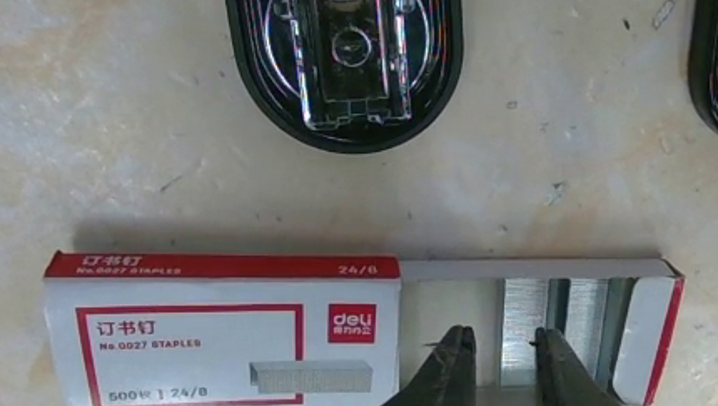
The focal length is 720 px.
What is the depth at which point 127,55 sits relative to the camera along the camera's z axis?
145 millimetres

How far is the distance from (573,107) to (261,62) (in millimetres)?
62

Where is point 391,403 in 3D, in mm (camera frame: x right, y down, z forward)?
(5, 29, 103)

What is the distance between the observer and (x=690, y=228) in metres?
0.157

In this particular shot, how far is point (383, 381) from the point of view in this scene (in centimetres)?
16.2

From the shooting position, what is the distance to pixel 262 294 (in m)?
0.152

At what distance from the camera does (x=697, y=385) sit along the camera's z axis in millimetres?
177

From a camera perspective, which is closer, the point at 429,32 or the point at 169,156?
the point at 429,32

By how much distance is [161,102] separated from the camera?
0.149 meters

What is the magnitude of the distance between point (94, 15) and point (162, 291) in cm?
5.2

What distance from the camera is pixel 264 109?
14.3 cm

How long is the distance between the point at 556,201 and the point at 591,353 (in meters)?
0.039

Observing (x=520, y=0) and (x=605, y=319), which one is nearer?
(x=520, y=0)

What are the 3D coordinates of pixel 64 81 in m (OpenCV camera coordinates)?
(-0.053, -0.022, 0.148)

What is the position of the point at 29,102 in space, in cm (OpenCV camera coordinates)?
(-6.0, -1.8, 15.0)

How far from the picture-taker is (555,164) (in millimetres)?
152

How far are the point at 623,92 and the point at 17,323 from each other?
5.47 inches

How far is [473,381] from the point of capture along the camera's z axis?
4.50 inches

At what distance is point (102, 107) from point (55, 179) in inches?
0.73

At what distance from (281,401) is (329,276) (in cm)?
3.3
